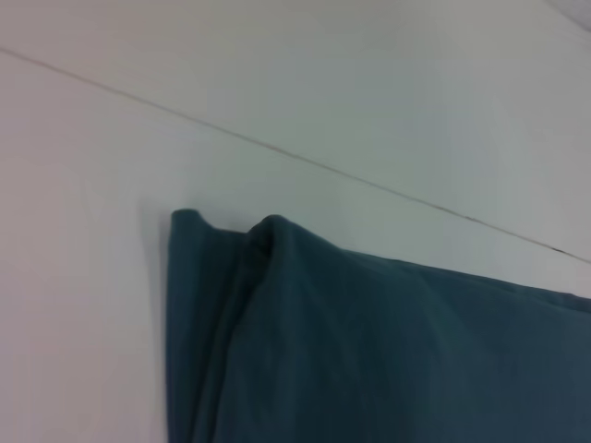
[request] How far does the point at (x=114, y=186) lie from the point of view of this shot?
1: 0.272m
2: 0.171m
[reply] 1
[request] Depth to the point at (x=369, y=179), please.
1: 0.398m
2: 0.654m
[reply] 1
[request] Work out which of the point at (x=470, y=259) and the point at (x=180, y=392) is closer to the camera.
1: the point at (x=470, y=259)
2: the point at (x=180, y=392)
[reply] 2
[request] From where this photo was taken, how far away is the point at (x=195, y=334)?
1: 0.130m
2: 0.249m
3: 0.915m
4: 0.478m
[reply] 2
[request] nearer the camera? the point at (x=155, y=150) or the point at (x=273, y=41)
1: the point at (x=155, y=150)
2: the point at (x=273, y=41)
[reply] 1
